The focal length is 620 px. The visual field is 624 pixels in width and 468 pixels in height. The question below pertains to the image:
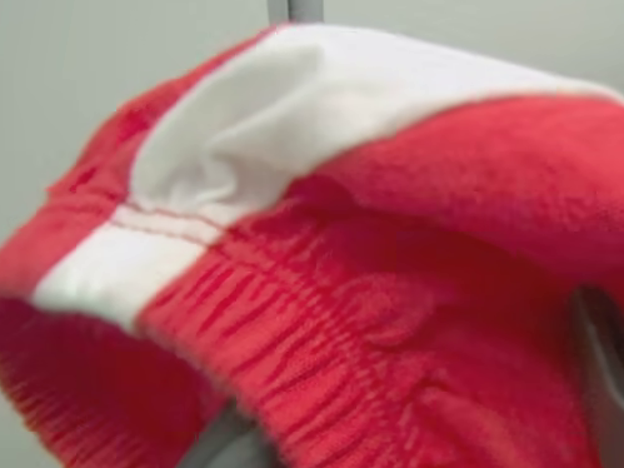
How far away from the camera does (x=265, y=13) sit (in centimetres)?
63.2

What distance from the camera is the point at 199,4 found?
1.942 ft

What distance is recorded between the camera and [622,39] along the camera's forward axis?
3.342ft

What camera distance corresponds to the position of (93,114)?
1.865ft

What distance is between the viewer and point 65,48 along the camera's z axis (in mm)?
540
